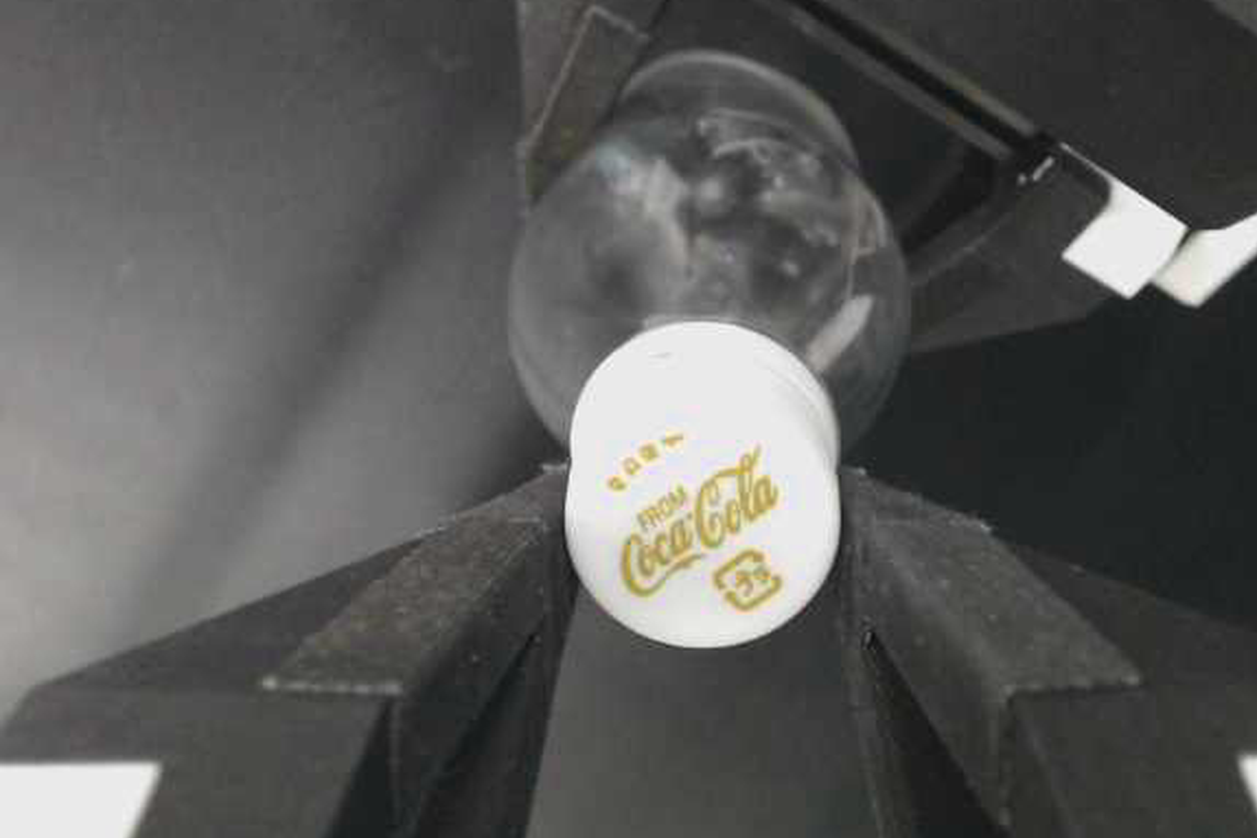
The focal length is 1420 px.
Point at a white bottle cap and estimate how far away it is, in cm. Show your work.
Location: (704, 515)
Opposite edges: (701, 322), (701, 646)
Size in pixels = 646 - 322 = 324 px
True size: about 3.5 cm
Depth = focal length * true size / size in pixels = 1420 * 3.5 / 324 = 15.3 cm
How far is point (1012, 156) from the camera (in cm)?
23.2
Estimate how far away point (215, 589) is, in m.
0.35
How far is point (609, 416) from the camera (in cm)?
14.1
